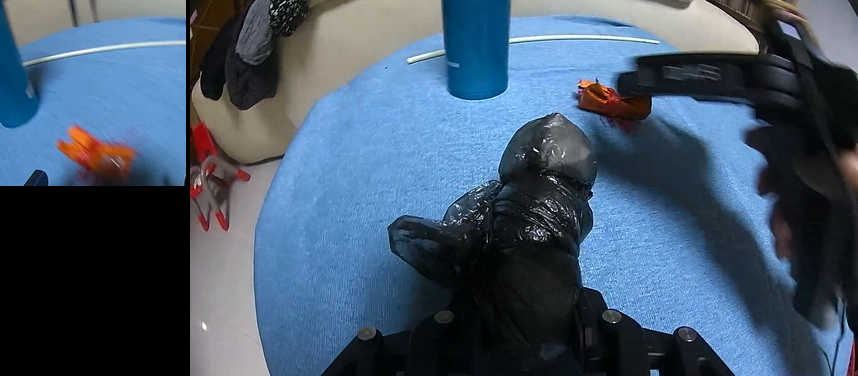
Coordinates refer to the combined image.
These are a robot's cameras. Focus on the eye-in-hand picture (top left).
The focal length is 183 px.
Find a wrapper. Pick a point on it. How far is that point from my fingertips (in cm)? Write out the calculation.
Where the fingertips would meet: pixel (116, 170), depth ~ 12.9 cm
Wrapper: pixel (99, 155), depth ~ 16.0 cm
Ahead = object depth - fingertip depth = 16.0 - 12.9 = 3.1 cm
Right of the fingertips ~ -1.4 cm
Down from the fingertips ~ -0.5 cm
Distance = sqrt(ahead**2 + right**2 + down**2) = sqrt(3.1**2 + (-1.4)**2 + (-0.5)**2) = 3.4 cm
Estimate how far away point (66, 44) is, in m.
0.342
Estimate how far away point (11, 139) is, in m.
0.196
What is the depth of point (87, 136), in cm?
16.7
